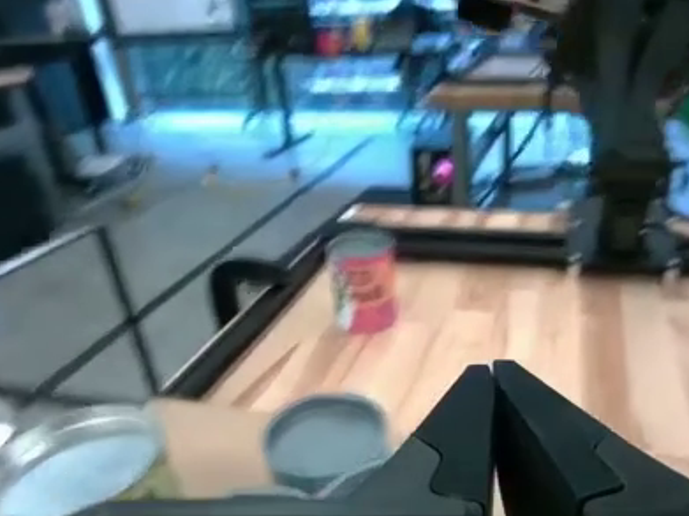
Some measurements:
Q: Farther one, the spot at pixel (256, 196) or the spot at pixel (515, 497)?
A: the spot at pixel (256, 196)
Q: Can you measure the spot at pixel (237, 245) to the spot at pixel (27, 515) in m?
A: around 2.772 meters
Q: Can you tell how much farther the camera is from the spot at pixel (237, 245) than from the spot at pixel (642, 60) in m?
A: around 2.691 meters
